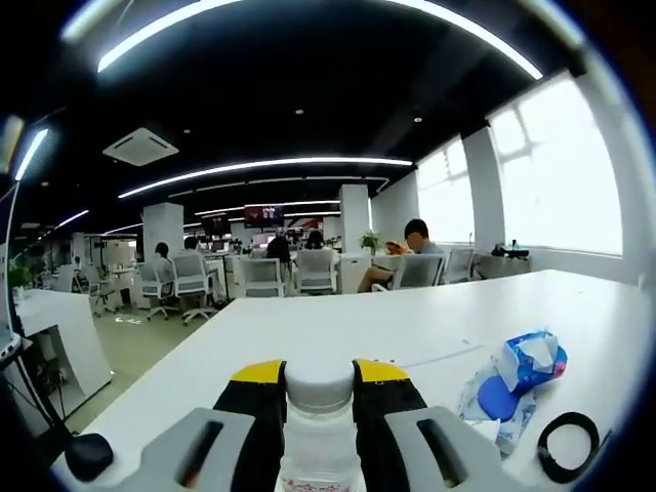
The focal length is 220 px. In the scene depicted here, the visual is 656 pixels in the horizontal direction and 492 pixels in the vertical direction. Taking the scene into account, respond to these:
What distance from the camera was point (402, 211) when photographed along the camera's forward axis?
16.947 ft

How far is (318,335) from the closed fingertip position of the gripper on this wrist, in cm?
45.4

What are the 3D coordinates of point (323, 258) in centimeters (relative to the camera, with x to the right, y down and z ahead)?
(-4.9, 1.7, 287.0)

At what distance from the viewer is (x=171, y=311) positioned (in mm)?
2976

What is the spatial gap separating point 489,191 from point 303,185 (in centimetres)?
414.8

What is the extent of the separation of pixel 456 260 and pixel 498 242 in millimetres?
718

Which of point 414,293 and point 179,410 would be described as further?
point 414,293

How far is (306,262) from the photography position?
2889 millimetres

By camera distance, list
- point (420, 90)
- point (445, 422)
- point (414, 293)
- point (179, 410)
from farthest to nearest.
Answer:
1. point (420, 90)
2. point (414, 293)
3. point (179, 410)
4. point (445, 422)

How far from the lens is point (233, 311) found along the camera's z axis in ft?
2.473

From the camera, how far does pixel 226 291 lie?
337.0 centimetres

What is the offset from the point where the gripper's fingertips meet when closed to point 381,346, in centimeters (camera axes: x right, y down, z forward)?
(13.1, 15.8, 34.0)

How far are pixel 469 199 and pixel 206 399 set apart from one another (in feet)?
12.328

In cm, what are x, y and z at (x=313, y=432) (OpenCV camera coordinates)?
(-1.8, 23.2, 21.8)

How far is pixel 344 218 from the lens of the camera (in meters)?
4.967

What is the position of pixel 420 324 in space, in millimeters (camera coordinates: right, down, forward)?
(275, 196, 572)

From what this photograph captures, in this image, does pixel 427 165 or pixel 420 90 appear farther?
pixel 427 165

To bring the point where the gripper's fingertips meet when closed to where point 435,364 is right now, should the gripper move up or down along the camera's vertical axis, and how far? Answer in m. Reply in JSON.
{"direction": "down", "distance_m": 0.163}

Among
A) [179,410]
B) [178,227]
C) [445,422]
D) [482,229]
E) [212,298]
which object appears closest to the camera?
[445,422]

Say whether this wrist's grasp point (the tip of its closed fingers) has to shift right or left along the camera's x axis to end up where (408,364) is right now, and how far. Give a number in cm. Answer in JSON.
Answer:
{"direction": "right", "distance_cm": 16.6}

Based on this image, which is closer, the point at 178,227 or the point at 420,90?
the point at 420,90

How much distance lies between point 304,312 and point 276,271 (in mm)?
1895

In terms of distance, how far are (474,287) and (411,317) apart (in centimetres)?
56.3

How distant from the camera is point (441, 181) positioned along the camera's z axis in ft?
11.738

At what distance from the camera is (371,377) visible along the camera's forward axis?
0.288 ft

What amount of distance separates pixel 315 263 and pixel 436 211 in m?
2.712

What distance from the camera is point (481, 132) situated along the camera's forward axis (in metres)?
2.196
